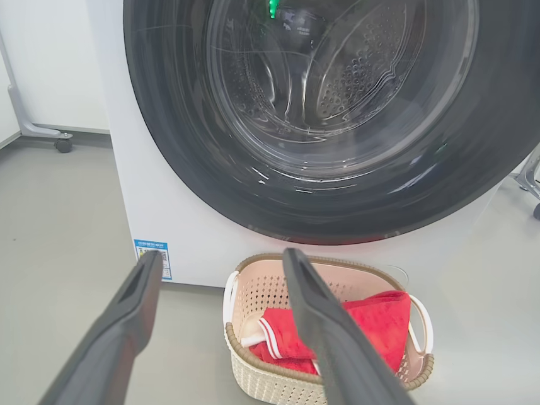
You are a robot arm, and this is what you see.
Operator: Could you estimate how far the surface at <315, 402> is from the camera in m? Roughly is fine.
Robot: 0.38 m
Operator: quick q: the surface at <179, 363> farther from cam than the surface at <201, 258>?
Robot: no
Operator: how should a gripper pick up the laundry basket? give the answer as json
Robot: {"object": "laundry basket", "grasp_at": "a white side handle or the rim", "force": "firm but gentle", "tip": "keep it level so nothing falls out"}
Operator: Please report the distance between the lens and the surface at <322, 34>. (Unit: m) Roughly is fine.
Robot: 0.39 m
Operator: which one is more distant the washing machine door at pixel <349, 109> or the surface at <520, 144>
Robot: the washing machine door at pixel <349, 109>
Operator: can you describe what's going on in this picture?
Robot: a gripper is reaching toward a white front-loading washer with a big dark round door. on the gray floor in front of it sits a woven-look container with some laundry inside. there are a few wheeled legs in the background at the sides.
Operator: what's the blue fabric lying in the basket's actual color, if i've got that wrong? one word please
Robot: red
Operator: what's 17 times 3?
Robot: it's 51
